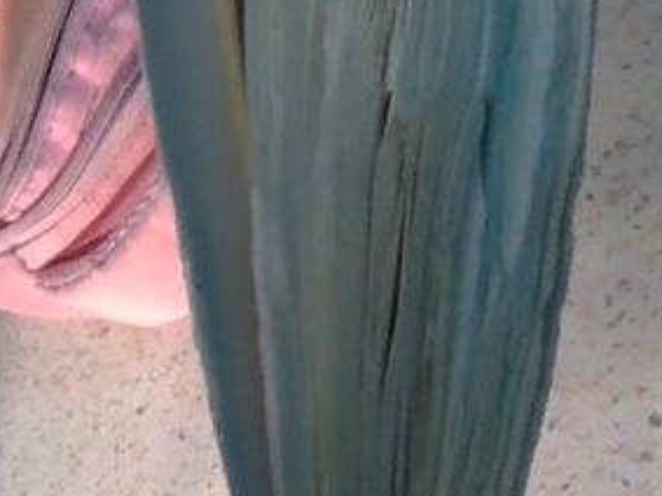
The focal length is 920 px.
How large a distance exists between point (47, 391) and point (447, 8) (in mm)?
364

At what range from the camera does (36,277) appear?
0.950ft

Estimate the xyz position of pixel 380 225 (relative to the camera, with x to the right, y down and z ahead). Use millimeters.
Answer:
(3, -1, 64)

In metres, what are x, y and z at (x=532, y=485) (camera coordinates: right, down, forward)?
(0.058, 0.068, 0.257)

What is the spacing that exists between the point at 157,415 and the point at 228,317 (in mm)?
299

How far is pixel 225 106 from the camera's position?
6.5 cm

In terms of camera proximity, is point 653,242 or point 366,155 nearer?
point 366,155

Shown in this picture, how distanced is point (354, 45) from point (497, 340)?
0.02 m

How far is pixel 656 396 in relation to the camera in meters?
0.24

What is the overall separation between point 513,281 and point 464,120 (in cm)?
1.2

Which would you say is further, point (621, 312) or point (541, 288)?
point (621, 312)

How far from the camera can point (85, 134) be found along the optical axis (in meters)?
0.25

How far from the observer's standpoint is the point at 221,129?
0.07 m

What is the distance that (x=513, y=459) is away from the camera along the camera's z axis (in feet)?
0.22

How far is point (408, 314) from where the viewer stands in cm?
6.4

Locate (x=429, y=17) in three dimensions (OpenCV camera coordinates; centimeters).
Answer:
(0.7, -1.6, 6.6)

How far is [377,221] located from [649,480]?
0.20 m

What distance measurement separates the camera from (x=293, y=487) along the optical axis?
6.3cm

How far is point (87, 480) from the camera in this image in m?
0.38

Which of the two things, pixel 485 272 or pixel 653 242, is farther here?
pixel 653 242
